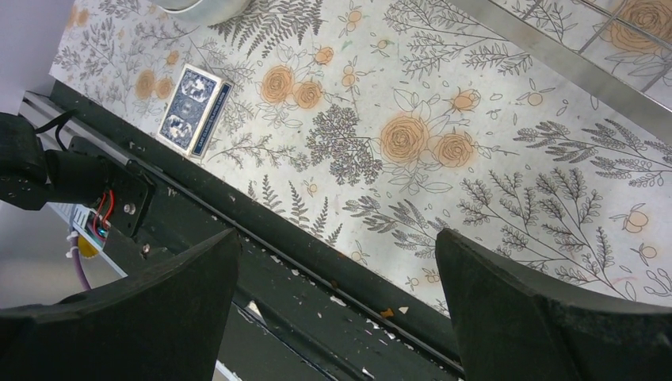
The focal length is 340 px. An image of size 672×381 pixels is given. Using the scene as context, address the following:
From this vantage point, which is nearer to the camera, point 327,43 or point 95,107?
point 327,43

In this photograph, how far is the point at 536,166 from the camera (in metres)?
0.23

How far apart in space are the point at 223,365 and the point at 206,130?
0.784 feet

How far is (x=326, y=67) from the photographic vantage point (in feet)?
1.05

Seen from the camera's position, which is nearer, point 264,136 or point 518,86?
point 518,86

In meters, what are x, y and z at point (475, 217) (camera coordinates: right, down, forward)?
(0.099, 0.016, 0.249)

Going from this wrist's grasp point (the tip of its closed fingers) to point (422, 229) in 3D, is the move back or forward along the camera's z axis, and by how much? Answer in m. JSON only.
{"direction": "forward", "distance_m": 0.115}

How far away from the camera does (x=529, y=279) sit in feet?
0.29

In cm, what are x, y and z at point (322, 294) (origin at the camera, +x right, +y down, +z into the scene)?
(-1.5, 8.7, 29.7)

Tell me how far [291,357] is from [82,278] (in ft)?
1.10

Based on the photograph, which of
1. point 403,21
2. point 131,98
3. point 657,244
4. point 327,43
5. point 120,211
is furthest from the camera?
point 131,98

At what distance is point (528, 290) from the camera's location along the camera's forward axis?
8.0 cm

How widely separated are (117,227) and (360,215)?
32.1cm

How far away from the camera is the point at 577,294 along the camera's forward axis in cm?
7.7

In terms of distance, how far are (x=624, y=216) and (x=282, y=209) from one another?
0.844 feet

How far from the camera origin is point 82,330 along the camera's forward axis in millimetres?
59

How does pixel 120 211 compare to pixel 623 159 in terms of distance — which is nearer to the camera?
pixel 623 159

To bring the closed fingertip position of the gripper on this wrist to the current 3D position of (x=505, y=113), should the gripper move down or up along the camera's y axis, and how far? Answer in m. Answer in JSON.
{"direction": "up", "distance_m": 0.077}

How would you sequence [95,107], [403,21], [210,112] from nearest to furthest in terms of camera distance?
[403,21], [210,112], [95,107]

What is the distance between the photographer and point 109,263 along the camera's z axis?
1.407 feet

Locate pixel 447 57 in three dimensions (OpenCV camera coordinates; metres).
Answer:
(0.086, -0.109, 0.271)

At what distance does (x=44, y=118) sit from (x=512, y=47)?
68.1 cm

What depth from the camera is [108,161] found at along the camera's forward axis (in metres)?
0.44

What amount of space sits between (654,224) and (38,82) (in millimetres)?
846

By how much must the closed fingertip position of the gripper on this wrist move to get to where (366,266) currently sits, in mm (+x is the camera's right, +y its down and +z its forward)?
(23, 40, 131)

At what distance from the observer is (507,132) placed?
0.805 feet

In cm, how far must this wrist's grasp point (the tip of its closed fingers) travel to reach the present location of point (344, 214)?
14.6
